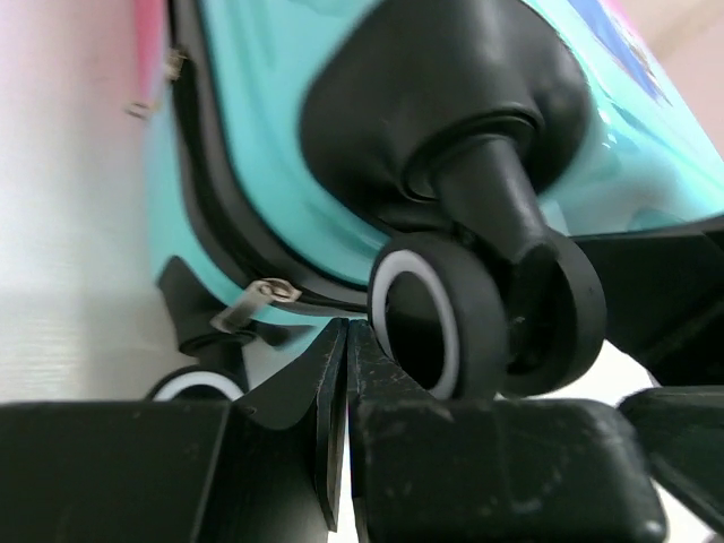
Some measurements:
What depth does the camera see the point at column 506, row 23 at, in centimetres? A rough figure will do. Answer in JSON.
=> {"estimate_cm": 13}
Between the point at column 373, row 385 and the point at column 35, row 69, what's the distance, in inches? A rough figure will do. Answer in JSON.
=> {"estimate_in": 13}
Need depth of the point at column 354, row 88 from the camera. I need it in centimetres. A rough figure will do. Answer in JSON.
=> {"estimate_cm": 13}
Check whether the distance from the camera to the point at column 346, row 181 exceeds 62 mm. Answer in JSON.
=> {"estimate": true}
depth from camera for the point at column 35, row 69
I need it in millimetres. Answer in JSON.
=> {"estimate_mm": 276}
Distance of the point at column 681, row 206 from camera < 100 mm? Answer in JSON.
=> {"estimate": false}
